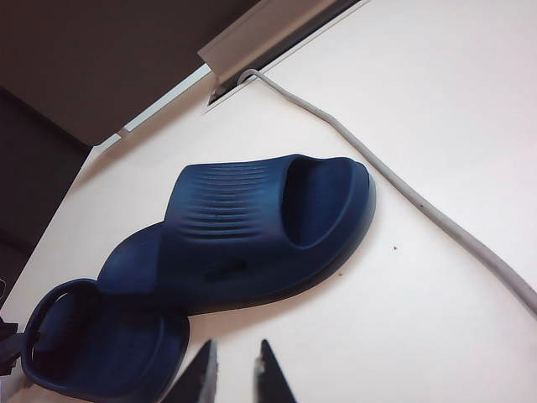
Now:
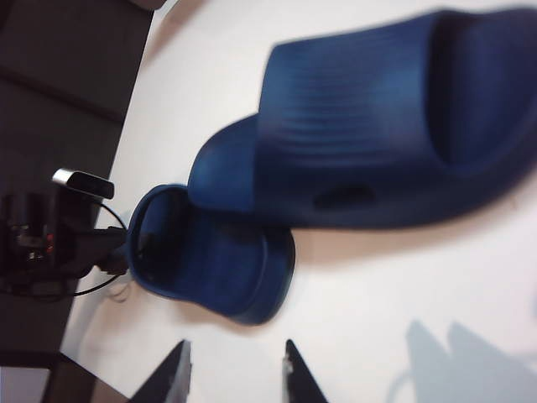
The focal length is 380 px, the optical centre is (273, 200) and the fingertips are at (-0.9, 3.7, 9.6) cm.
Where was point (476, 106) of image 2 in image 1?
[316, 211]
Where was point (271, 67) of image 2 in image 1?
[181, 178]
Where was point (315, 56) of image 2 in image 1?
[214, 173]
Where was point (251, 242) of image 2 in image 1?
[149, 329]
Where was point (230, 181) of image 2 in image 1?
[136, 271]
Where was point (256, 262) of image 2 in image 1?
[151, 344]
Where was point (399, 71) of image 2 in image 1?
[267, 185]
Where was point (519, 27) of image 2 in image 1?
[340, 166]
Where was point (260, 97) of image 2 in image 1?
[169, 204]
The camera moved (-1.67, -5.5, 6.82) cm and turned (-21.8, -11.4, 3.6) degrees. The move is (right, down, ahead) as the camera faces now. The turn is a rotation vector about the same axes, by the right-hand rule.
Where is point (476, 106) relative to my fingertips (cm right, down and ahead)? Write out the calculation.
Match in image 1: (316, 211)
Lens distortion: small
With the camera's turn undone = (316, 211) rotated by (21.8, 11.4, -3.6) degrees = (398, 51)
Shift in x = 398 - 476 = -78 px
Pixels from centre = 398 - 273 = 125 px
Depth = (focal length * move right - pixels from centre * move ahead) / shift = (380 * (-1.67) - 125 * 6.82) / (-78) = (-634.6 - 852.5) / (-78) = -1487.1 / (-78) = 19.1 cm
Right of the camera = (x - centre x) * depth / focal length = (476 - 273) * 19.1 / 380 = 10.2 cm
Down from the camera = (y - centre y) * depth / focal length = (106 - 200) * 19.1 / 380 = -4.7 cm
Offset = (right, down, depth) - fingertips = (10.2, -4.7, 19.1) - (-0.9, 3.7, 9.6) = (11.1, -8.4, 9.5) cm
If I closed now, would that point be between the fingertips? no
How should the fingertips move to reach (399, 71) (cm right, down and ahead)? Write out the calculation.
Match in image 1: (267, 185)
Lens distortion: small
With the camera's turn undone = (267, 185) rotated by (21.8, 11.4, -3.6) degrees = (341, 26)
Shift in x = 341 - 399 = -58 px
Pixels from centre = 341 - 273 = 68 px
Depth = (focal length * move right - pixels from centre * move ahead) / shift = (380 * (-1.67) - 68 * 6.82) / (-58) = (-634.6 - 463.76) / (-58) = -1098.36 / (-58) = 18.9 cm
Right of the camera = (x - centre x) * depth / focal length = (399 - 273) * 18.9 / 380 = 6.3 cm
Down from the camera = (y - centre y) * depth / focal length = (71 - 200) * 18.9 / 380 = -6.4 cm
Offset = (right, down, depth) - fingertips = (6.3, -6.4, 18.9) - (-0.9, 3.7, 9.6) = (7.2, -10.1, 9.3) cm
If I closed now, would that point be between the fingertips? no
